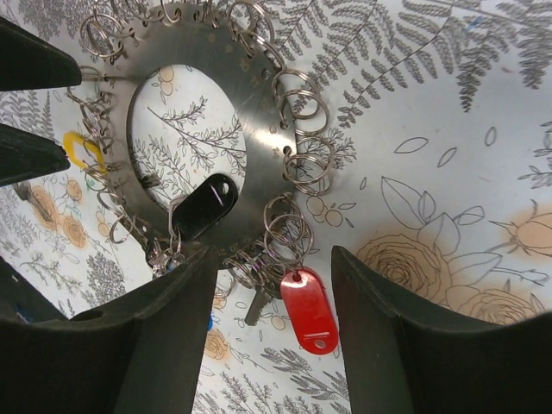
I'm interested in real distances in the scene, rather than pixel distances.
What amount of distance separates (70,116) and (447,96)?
231 millimetres

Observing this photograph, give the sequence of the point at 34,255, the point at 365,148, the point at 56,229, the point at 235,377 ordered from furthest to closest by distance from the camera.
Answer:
the point at 34,255 > the point at 56,229 > the point at 235,377 > the point at 365,148

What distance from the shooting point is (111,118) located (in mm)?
205

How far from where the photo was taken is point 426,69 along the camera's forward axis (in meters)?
0.119

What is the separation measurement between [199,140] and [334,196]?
7.9cm

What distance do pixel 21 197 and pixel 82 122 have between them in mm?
131

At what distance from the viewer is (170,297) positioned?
88mm

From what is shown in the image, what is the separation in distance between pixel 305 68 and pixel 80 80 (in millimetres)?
119

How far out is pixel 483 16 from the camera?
107mm

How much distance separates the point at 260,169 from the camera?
0.162 meters

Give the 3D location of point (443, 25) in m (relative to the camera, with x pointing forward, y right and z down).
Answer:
(0.113, 0.056, -0.062)

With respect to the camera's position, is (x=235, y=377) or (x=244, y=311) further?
(x=235, y=377)

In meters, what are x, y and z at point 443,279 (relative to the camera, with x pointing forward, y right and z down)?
(0.139, 0.069, 0.029)

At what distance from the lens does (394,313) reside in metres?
0.076

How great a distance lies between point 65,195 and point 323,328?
0.728 feet

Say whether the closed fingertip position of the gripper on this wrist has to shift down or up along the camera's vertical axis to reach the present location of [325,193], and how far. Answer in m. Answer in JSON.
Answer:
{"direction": "up", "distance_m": 0.027}

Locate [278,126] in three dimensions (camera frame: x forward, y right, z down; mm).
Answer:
(151, 1, -37)

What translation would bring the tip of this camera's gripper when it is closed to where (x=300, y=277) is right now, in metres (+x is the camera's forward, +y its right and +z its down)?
(0.022, 0.014, 0.014)

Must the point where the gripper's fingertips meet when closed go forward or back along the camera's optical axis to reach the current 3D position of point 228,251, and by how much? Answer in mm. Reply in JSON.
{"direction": "forward", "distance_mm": 38}

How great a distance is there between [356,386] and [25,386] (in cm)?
8.6

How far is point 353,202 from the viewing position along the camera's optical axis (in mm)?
148

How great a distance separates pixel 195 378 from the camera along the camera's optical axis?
0.361 feet

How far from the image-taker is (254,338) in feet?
0.679

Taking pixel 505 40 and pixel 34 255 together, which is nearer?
pixel 505 40

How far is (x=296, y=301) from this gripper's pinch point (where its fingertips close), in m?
0.039

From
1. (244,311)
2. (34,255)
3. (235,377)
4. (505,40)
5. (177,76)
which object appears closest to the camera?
(505,40)

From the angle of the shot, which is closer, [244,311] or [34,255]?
[244,311]
